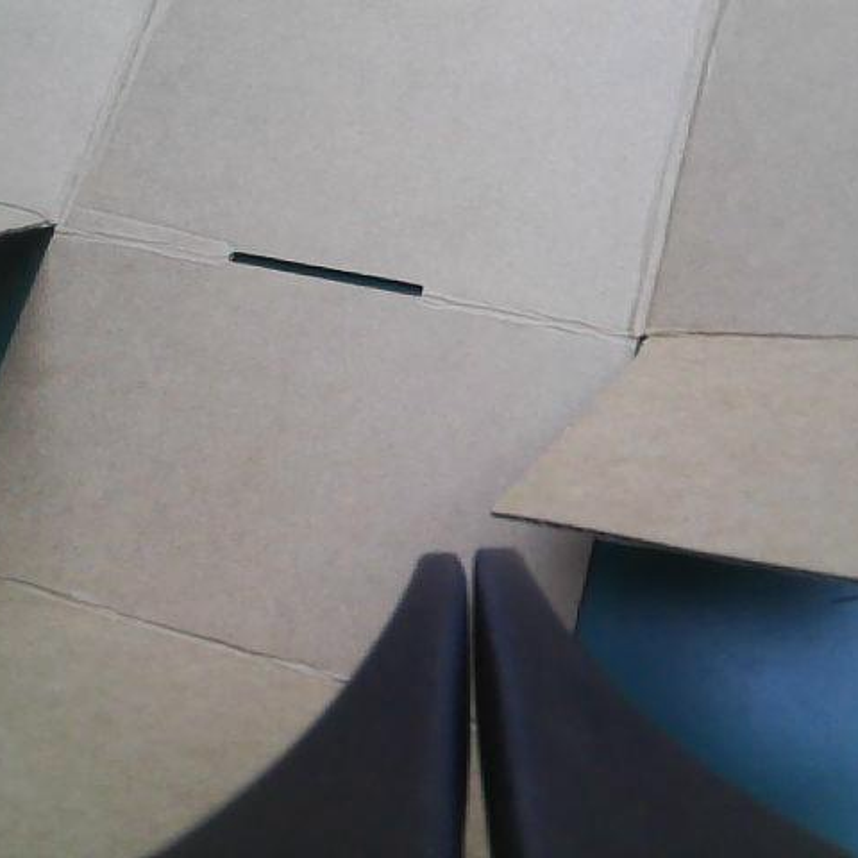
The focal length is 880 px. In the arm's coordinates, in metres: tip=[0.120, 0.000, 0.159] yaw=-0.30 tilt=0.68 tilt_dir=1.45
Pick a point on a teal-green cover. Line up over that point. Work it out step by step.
Teal-green cover: pixel (789, 717)
Where the gripper would land: (523, 634)
Gap right in the picture ≈ 0.054 m
Gap up in the picture ≈ -0.019 m
Picture right, in the arm's axes = (cos(yaw), sin(yaw)) = (cos(-0.30), sin(-0.30)) = (0.955, -0.296)
Picture up, in the arm's axes = (-sin(yaw), cos(yaw)) = (0.296, 0.955)
Move = gap right × picture right + gap up × picture up = 0.054 × (0.955, -0.296) + (-0.019) × (0.296, 0.955) = (0.046, -0.034) m
Goal = tip + move = (0.120, 0.000) + (0.046, -0.034) = (0.166, -0.034) m
Length of the move = √(0.046² + (-0.034)²) = 0.057 m
Lined up before the move (within 0.02 m)? 0.057 ≥ 0.02, so no
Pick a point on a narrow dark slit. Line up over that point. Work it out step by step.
Narrow dark slit: pixel (326, 272)
Where the gripper would land: (523, 634)
Gap right in the picture ≈ -0.049 m
Gap up in the picture ≈ 0.096 m
Picture right, in the arm's axes = (cos(yaw), sin(yaw)) = (cos(-0.30), sin(-0.30)) = (0.955, -0.296)
Picture up, in the arm's axes = (-sin(yaw), cos(yaw)) = (0.296, 0.955)
Move = gap right × picture right + gap up × picture up = -0.049 × (0.955, -0.296) + 0.096 × (0.296, 0.955) = (-0.018, 0.106) m
Goal = tip + move = (0.120, 0.000) + (-0.018, 0.106) = (0.102, 0.106) m
Length of the move = √((-0.018)² + 0.106²) = 0.108 m
Lined up before the move (within 0.02 m)? 0.108 ≥ 0.02, so no
